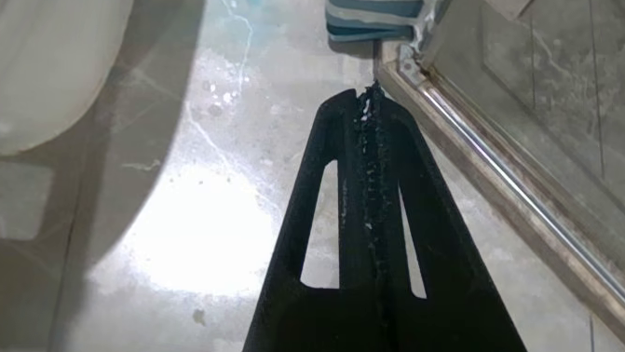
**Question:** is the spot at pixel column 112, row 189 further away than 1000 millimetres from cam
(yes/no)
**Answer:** no

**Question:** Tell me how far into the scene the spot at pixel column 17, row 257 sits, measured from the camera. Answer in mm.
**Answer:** 659 millimetres or so.

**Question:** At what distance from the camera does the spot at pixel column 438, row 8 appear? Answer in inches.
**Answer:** It's roughly 23.7 inches from the lens.

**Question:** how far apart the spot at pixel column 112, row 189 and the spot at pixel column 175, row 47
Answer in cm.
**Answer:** Just about 19.6 centimetres.

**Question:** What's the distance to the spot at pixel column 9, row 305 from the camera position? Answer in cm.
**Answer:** That's 64.5 centimetres.

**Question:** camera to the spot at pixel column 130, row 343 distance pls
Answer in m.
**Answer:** Maybe 0.647 metres.

